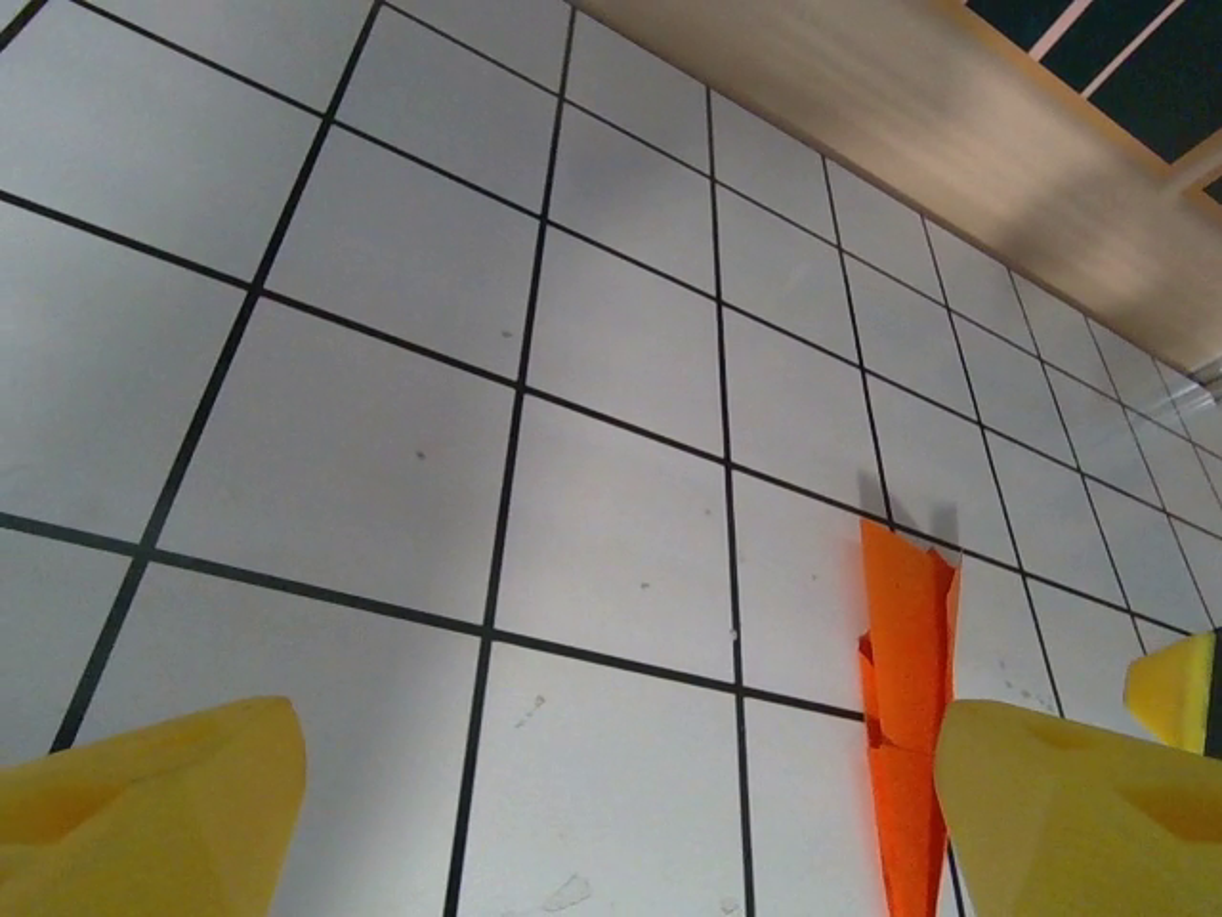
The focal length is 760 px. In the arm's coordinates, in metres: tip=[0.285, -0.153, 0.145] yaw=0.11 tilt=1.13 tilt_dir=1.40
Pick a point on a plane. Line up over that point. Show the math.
Plane: pixel (907, 669)
Spot straight below the gripper: (340, 852)
Error right in the image ≈ 0.218 m
Error up in the image ≈ 0.082 m
Image right, in the arm's axes = (cos(yaw), sin(yaw)) = (cos(0.11), sin(0.11)) = (0.994, 0.110)
Image up, in the arm's axes = (-sin(yaw), cos(yaw)) = (-0.110, 0.994)
Move = error right · image right + error up · image up = 0.218 · (0.994, 0.110) + 0.082 · (-0.110, 0.994) = (0.208, 0.105) m
Goal = tip + move = (0.285, -0.153) + (0.208, 0.105) = (0.493, -0.048) m
Distance to move = √(0.208² + 0.105²) = 0.233 m
Lined up to begin with (within 0.02 m)? 0.233 ≥ 0.02, so no
